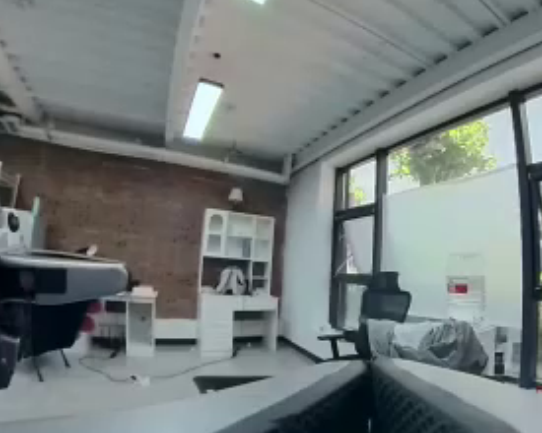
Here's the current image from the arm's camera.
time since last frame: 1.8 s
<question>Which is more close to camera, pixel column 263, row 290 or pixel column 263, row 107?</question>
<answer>Pixel column 263, row 107</answer>
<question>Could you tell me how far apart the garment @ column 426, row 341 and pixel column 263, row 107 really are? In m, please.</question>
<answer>About 3.36 metres</answer>
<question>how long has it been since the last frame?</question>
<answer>it's been 1.8 seconds since the last frame.</answer>
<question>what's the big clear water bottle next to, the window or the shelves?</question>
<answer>next to the window</answer>
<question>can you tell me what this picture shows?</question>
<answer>it's an office-like room with white furniture, a black office chair, big windows on the right and a lit ceiling light.</answer>
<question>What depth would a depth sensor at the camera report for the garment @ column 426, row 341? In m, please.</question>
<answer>About 0.62 metres</answer>
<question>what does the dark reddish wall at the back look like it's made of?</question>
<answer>brick</answer>
